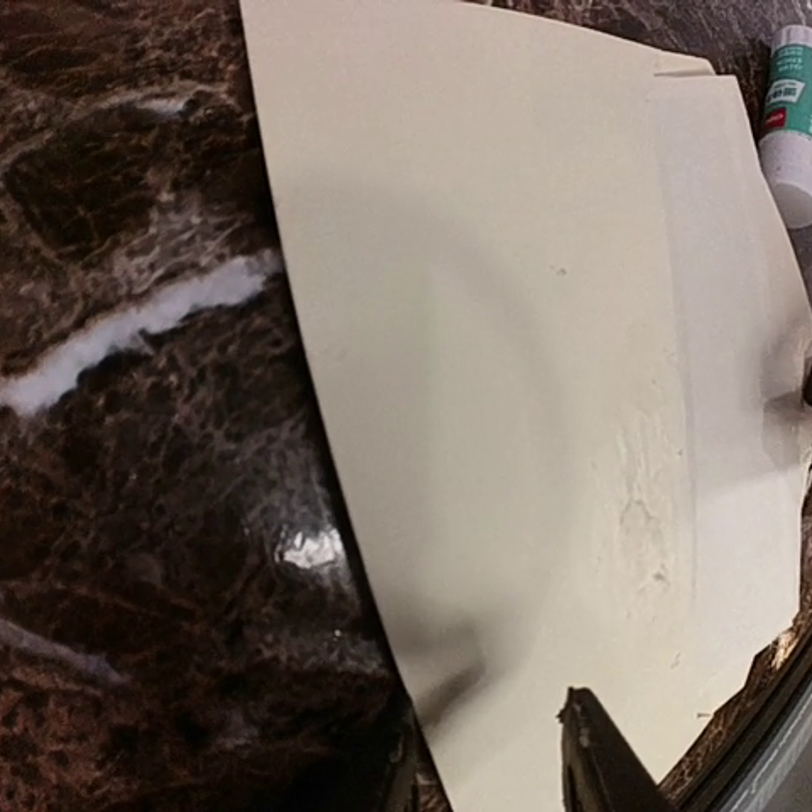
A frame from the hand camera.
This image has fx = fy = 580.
Query: Which direction, right or left, gets the paper at (504, 249) over to the teal label at (794, 105)?
1. left 2. right
Result: 2
Query: If you start at the paper at (504, 249) and move toward the teal label at (794, 105) in the picture, do you go down or up?
1. down 2. up
Result: 2
Query: Would going 0.26 m forward take the gripper's fingertips beyond the teal label at (794, 105)?
1. Yes 2. No
Result: 1
